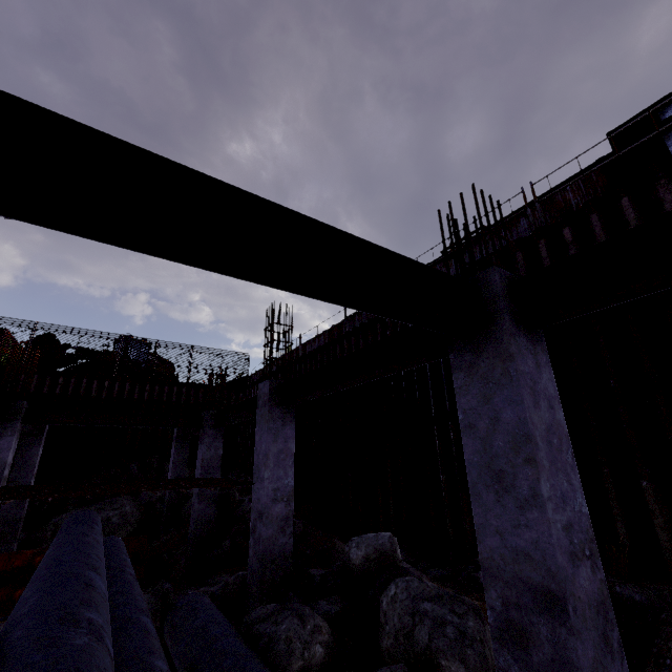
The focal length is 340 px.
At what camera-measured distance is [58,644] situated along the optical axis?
5.70 feet

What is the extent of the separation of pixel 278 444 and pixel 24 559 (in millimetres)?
7748

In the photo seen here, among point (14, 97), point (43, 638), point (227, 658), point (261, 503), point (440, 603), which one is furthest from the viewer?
point (261, 503)

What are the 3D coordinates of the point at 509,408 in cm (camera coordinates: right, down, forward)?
(137, 58, 265)

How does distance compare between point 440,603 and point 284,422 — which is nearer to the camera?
point 440,603

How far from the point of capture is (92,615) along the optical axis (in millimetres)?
2186

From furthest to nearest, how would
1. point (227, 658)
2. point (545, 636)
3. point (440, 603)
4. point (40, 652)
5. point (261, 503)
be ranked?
1. point (261, 503)
2. point (440, 603)
3. point (227, 658)
4. point (545, 636)
5. point (40, 652)

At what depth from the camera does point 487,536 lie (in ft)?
8.60

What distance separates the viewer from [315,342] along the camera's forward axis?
2036cm

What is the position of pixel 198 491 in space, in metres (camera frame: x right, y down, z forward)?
(-4.06, 4.62, 9.95)

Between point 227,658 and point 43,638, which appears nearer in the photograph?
point 43,638

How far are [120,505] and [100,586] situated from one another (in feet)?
48.6

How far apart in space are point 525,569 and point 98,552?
448cm

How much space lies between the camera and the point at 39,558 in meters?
8.55

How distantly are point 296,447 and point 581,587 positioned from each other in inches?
535

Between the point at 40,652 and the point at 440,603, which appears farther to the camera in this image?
the point at 440,603

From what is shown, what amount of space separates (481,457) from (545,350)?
115 centimetres

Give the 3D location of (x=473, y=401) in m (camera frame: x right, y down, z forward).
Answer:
(1.19, 0.57, 2.93)

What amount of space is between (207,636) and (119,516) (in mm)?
13222

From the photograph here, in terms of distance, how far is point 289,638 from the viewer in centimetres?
376

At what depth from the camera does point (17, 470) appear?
37.7 ft

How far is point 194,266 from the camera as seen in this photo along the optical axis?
6.30 feet

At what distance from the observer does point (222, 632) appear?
12.9 feet
